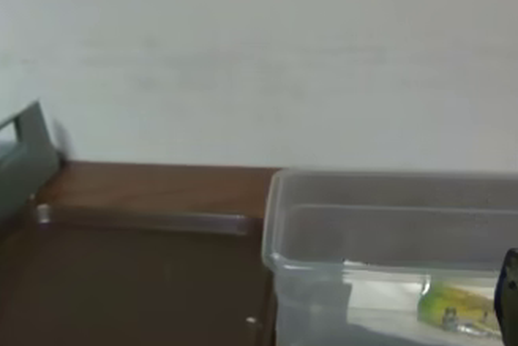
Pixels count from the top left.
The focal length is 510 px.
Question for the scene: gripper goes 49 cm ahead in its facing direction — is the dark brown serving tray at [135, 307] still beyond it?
No
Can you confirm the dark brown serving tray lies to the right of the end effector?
No
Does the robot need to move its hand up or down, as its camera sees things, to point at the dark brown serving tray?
Down
